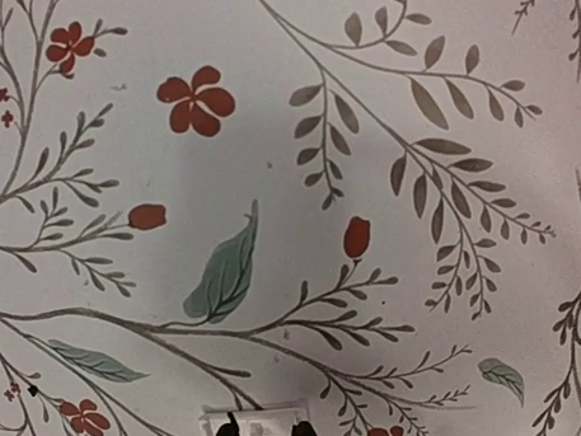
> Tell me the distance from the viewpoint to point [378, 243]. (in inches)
Estimated at 3.9 in.
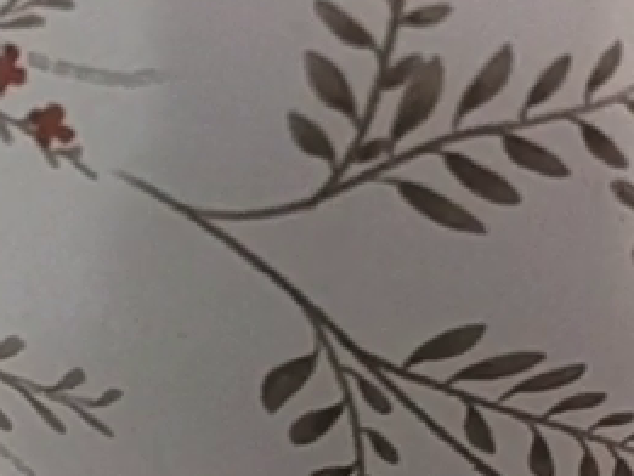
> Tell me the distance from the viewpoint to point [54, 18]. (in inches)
Estimated at 2.6 in.
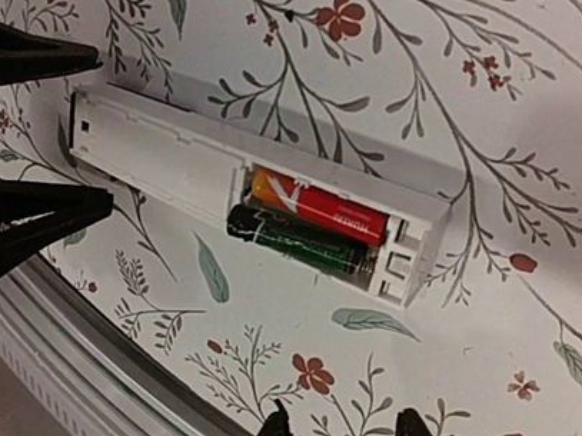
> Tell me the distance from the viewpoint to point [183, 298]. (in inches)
Estimated at 8.4 in.
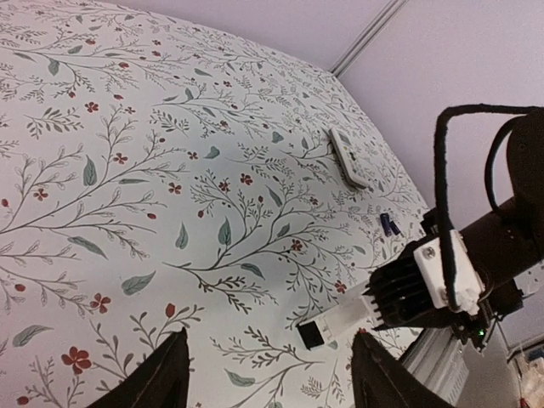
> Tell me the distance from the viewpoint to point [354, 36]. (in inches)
Estimated at 30.8 in.
